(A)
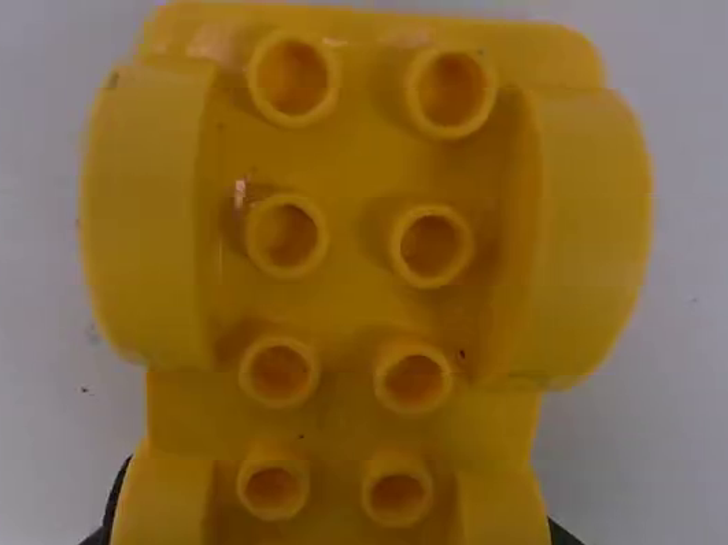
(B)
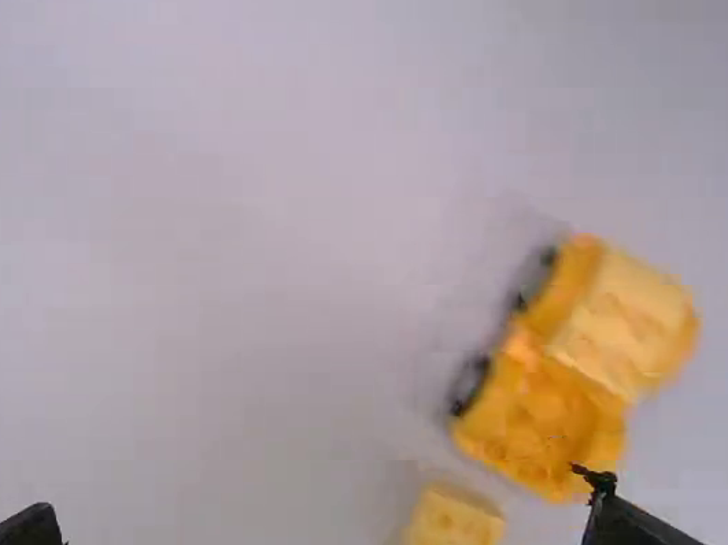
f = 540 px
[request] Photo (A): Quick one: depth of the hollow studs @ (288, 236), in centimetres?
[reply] around 6.5 cm
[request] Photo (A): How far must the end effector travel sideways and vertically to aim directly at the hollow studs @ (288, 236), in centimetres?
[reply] 0.4 cm to the left, 5.5 cm up
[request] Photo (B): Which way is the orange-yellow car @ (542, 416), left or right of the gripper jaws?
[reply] right
